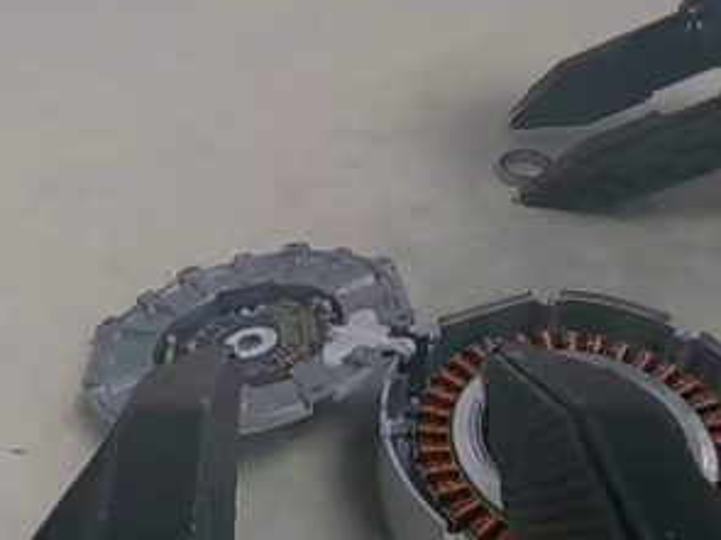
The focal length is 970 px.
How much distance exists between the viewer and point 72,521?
6.9 cm

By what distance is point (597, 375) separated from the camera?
0.090 metres

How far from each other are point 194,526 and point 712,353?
0.552ft

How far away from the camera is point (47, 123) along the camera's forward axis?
32.2cm

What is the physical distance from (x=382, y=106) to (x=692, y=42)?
10.0cm

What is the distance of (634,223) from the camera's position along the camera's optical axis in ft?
0.973

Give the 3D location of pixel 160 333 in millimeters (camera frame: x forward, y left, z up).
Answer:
(230, 49, -16)

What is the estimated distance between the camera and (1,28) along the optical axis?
381 mm

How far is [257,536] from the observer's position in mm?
203

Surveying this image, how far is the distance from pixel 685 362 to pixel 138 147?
0.183m

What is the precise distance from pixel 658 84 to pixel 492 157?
0.054m

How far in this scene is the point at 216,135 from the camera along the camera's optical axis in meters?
0.318

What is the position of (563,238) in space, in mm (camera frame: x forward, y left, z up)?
(288, -58, 9)

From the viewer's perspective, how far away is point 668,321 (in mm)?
217

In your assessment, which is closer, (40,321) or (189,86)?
(40,321)

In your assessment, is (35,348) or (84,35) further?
(84,35)

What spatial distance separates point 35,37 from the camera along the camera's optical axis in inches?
14.70

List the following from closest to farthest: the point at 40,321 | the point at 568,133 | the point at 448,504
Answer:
the point at 448,504
the point at 40,321
the point at 568,133

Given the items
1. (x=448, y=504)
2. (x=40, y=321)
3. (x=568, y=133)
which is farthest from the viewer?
(x=568, y=133)

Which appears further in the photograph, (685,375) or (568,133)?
(568,133)

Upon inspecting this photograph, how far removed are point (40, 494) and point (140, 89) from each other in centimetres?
17.8

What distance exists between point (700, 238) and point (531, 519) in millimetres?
223

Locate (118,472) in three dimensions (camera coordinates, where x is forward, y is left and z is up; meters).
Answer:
(0.073, 0.019, -0.016)
